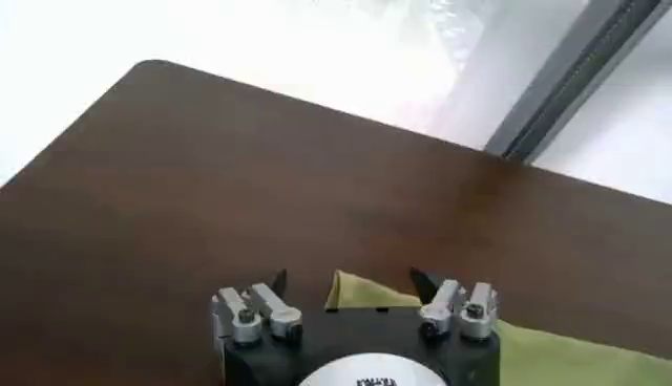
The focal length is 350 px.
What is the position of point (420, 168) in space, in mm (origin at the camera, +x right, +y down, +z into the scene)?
(92, -27, 367)

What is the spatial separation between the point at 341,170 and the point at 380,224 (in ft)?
0.224

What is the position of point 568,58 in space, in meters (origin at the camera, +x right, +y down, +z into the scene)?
(0.324, -0.187, 0.474)

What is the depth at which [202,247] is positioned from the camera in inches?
9.81

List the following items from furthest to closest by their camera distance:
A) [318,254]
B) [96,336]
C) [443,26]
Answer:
1. [443,26]
2. [318,254]
3. [96,336]

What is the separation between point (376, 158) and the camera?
36.1 centimetres

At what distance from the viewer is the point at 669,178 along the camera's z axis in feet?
2.011

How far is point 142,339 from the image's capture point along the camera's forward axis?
0.665 feet

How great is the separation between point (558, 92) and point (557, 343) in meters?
0.405

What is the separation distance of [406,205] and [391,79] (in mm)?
250

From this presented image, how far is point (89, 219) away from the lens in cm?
23.9

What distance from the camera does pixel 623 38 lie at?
455mm

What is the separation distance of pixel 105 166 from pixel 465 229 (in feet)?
1.028

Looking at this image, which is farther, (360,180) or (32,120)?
(32,120)

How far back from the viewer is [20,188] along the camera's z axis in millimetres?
243

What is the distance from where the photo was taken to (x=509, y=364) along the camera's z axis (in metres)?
0.239

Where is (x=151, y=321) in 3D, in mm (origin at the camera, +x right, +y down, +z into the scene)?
(-111, 78, 210)

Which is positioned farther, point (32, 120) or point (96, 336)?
point (32, 120)

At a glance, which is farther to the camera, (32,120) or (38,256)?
(32,120)

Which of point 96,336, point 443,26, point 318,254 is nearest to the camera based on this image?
point 96,336

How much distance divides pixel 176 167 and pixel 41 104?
45.8 cm

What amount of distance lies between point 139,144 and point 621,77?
62.1cm

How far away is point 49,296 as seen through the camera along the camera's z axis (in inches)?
8.06
